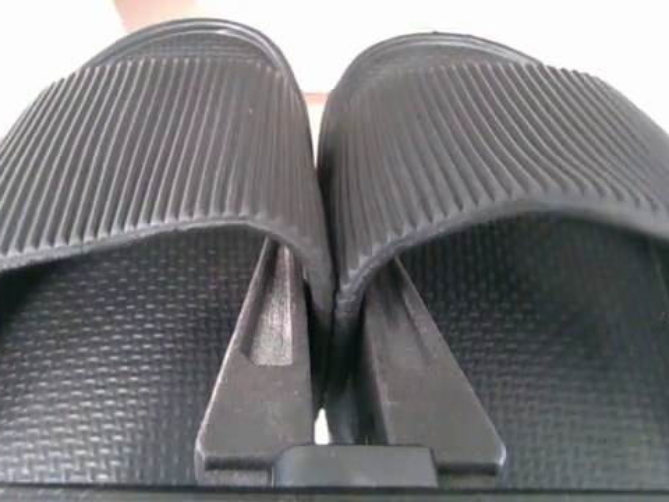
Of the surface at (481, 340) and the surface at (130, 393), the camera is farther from the surface at (481, 340).
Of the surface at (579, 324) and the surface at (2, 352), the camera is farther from the surface at (579, 324).
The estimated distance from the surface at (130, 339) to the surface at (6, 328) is 1.5 inches.
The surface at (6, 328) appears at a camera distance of 5.2 inches.
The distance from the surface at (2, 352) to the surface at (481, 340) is 5.8 inches.
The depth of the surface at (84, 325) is 5.4 inches.
